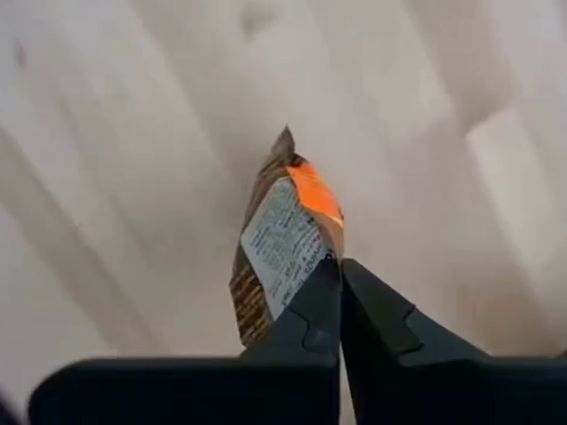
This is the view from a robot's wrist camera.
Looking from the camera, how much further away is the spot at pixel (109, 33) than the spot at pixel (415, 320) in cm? 14.6 cm.
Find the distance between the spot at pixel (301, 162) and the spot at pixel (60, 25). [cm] 16.2 cm.
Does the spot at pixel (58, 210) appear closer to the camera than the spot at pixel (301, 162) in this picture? No.
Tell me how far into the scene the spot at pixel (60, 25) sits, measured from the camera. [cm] 21.1 cm.
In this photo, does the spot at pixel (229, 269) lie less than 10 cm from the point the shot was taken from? No.
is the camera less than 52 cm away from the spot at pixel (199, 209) Yes.
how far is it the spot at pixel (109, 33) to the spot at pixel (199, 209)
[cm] 10.8 cm.
